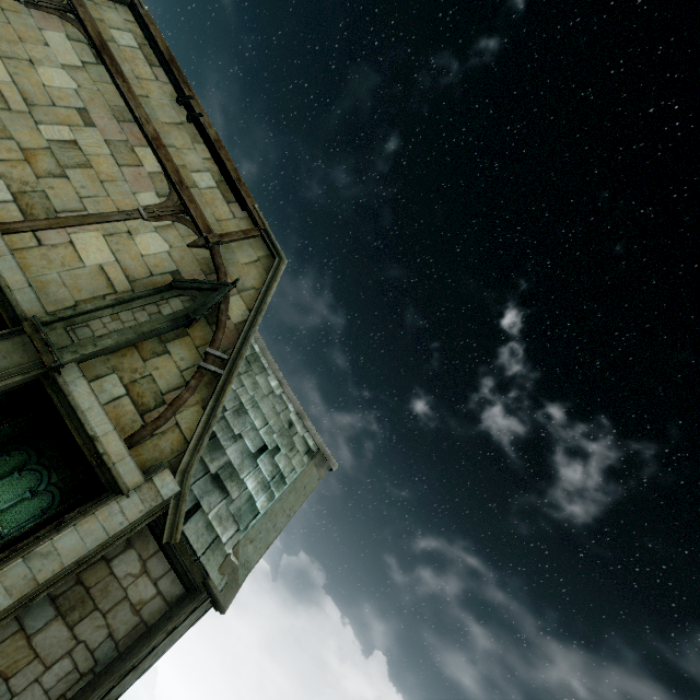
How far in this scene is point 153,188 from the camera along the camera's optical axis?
8.98m

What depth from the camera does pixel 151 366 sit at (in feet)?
25.1

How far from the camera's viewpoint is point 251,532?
847 cm

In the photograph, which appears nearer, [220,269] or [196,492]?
[196,492]

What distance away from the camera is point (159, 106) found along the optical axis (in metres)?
9.85

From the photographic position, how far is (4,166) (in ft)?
23.5

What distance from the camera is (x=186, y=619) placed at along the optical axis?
266 inches

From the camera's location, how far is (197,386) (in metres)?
7.97

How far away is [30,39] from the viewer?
27.0 feet

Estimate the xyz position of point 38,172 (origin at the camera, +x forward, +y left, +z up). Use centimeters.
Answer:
(750, 666, 381)

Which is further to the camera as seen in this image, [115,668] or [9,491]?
[9,491]

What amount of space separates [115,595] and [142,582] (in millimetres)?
438

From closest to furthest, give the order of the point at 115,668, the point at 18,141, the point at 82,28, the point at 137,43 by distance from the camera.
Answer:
the point at 115,668 → the point at 18,141 → the point at 82,28 → the point at 137,43

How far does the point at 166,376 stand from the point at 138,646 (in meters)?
4.96

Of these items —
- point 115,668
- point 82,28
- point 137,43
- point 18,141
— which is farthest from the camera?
point 137,43

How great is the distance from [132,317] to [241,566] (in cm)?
596

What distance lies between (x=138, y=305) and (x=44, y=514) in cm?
1382

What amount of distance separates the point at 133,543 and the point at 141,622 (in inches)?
54.5

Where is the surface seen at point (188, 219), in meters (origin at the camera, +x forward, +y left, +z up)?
(9.30, 4.29, 3.47)

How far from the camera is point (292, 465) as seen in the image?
10.6 m

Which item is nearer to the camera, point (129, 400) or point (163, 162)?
point (129, 400)

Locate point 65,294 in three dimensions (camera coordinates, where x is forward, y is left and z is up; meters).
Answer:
(7.10, 5.78, 1.12)

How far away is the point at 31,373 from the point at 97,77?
8021mm
